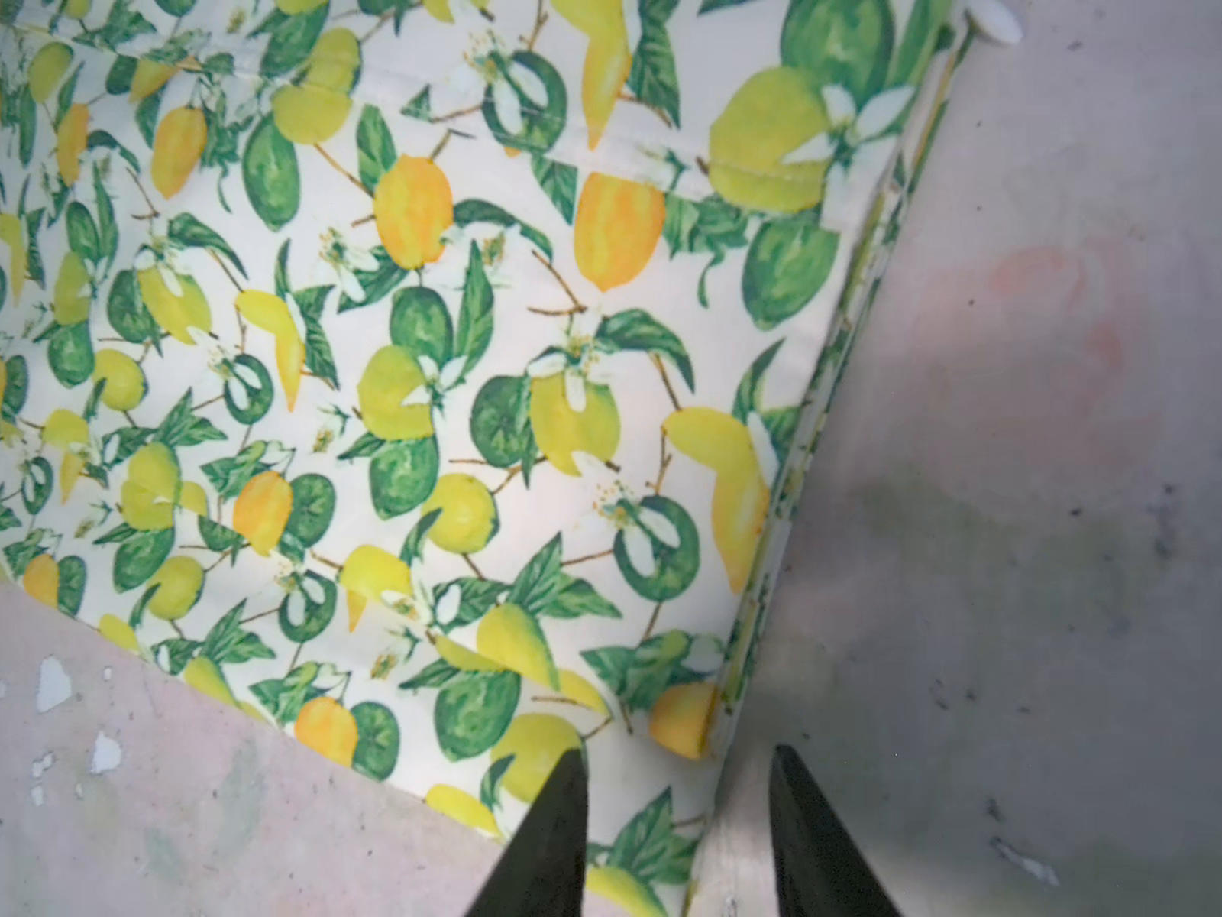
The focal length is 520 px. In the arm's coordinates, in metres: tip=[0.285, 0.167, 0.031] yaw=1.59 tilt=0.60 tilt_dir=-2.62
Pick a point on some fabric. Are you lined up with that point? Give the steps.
Fabric: pixel (402, 297)
Where the gripper would land if it went straight down: (684, 738)
Error right in the image ≈ -0.070 m
Error up in the image ≈ 0.092 m
Image right, in the arm's axes = (cos(yaw), sin(yaw)) = (cos(1.59), sin(1.59)) = (-0.019, 1.000)
Image up, in the arm's axes = (-sin(yaw), cos(yaw)) = (-1.000, -0.019)
Move = error right × image right + error up × image up = -0.070 × (-0.019, 1.000) + 0.092 × (-1.000, -0.019) = (-0.091, -0.072) m
Goal = tip + move = (0.285, 0.167) + (-0.091, -0.072) = (0.194, 0.095) m
Length of the move = √((-0.091)² + (-0.072)²) = 0.116 m
Lined up (within 0.02 m)? 0.116 ≥ 0.02, so no
